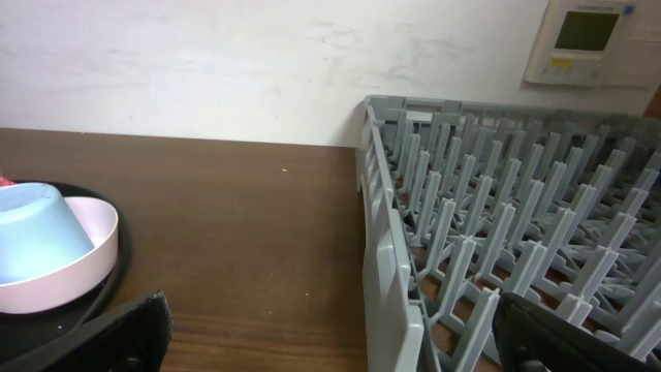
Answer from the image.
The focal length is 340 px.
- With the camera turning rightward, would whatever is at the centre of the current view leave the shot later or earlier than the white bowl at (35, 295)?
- Later.
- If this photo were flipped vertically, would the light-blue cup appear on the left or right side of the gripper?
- Left.
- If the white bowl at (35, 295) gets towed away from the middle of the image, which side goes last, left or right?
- Right.
